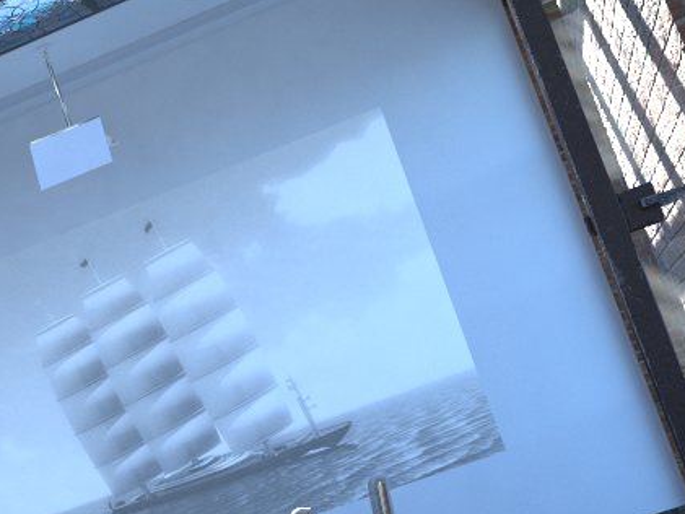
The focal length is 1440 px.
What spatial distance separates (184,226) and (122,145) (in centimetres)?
72

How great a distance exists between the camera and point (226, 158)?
31.7 feet

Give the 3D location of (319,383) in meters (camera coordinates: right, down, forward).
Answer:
(-0.15, 0.83, 9.44)

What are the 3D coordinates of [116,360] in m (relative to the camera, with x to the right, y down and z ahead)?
(-1.53, 0.70, 9.65)

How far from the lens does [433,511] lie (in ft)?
30.4

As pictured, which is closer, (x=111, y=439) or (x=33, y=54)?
(x=33, y=54)

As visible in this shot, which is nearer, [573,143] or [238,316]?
[573,143]

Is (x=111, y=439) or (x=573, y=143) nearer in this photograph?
(x=573, y=143)

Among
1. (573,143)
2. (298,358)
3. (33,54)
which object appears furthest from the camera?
(298,358)

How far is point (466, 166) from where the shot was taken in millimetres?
9428

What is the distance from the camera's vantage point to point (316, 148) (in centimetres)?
958

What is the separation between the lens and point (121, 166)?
9.76 metres

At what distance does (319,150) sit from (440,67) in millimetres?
931

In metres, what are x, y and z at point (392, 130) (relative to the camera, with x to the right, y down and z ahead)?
(0.32, -0.81, 9.52)

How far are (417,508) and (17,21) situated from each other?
393cm

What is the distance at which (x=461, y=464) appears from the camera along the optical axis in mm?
9267

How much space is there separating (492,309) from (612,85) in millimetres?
7181

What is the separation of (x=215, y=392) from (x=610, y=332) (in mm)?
2556

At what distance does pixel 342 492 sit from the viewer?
935 centimetres

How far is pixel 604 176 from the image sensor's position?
7.02 feet

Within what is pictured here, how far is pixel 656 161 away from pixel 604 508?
7248 millimetres

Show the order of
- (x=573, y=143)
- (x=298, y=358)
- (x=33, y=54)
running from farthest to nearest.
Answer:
(x=298, y=358)
(x=33, y=54)
(x=573, y=143)

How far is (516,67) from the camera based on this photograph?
943 centimetres
